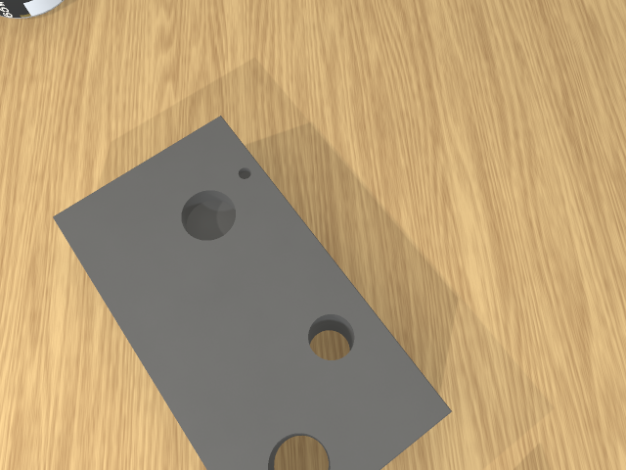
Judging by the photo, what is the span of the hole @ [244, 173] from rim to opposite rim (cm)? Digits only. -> 0.7
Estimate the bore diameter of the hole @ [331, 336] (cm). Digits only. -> 2.4
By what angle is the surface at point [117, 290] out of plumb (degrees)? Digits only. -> 90
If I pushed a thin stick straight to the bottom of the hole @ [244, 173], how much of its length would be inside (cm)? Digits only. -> 0.5
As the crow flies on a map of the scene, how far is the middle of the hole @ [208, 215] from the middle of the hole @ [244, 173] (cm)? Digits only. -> 3.2
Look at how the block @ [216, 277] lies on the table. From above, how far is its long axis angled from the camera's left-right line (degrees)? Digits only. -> 54
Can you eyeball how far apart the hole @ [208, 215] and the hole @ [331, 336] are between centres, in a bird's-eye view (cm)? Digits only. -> 9.5
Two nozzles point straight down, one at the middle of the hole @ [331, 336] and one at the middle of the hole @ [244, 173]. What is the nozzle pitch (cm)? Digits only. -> 10.5
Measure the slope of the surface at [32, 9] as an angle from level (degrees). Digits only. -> 89
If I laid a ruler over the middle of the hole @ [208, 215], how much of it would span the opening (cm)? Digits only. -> 3.0
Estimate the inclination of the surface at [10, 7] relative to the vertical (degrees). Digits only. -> 0
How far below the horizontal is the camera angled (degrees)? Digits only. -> 69
